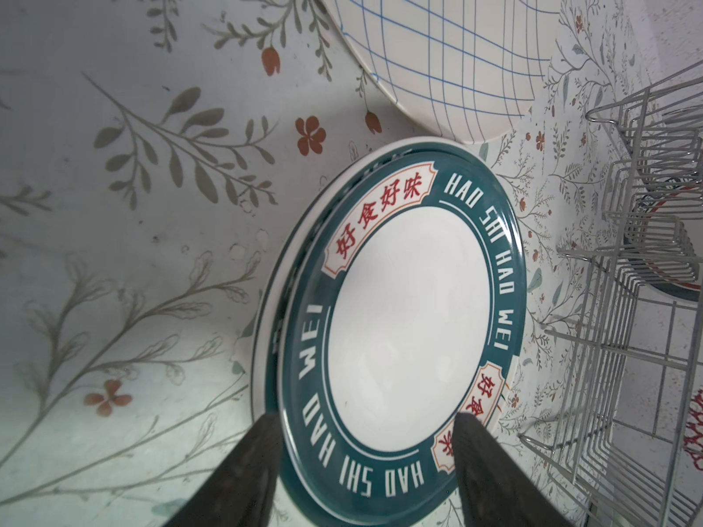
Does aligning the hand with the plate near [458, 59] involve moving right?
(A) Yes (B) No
(A) Yes
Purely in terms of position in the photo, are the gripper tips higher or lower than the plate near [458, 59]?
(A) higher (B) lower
(B) lower
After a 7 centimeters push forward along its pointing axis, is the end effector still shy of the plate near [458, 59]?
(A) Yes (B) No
(A) Yes
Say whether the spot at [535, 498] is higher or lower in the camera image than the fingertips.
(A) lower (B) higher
(A) lower
